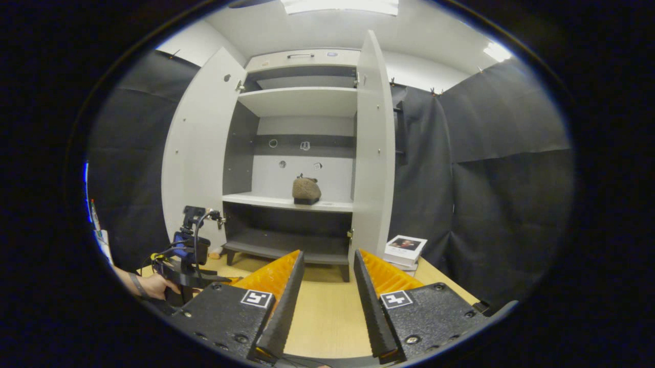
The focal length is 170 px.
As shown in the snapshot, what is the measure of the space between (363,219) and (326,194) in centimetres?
42.2

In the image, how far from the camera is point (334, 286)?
45.4cm

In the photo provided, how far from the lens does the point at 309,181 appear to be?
469 millimetres

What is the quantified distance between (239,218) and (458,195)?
1.334 m

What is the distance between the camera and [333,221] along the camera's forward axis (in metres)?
0.730

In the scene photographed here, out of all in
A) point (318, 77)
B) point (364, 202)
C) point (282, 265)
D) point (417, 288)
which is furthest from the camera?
point (318, 77)

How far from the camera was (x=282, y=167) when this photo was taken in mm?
756

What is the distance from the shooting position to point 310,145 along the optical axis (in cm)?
74.4

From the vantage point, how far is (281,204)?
478 millimetres

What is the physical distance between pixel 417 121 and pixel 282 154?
0.968 m

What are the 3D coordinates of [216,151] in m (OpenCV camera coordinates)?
(-0.370, -0.139, 0.441)

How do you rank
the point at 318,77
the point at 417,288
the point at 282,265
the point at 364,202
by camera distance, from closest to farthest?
the point at 417,288 → the point at 282,265 → the point at 364,202 → the point at 318,77

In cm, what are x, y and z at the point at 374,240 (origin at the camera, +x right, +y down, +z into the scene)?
(7.7, 10.1, 25.4)

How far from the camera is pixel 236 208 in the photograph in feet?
1.946

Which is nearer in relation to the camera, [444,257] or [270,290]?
[270,290]

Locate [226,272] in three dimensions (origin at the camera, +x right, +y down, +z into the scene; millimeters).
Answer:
(-375, 356, 440)

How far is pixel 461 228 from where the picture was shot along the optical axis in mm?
847

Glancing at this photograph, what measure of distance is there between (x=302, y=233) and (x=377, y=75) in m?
0.699

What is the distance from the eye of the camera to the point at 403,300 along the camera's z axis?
2.26 inches

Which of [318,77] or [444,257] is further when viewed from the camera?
[444,257]

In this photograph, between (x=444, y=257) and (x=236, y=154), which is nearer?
(x=236, y=154)

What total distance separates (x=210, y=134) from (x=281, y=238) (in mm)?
512

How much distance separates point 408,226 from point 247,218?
3.305ft
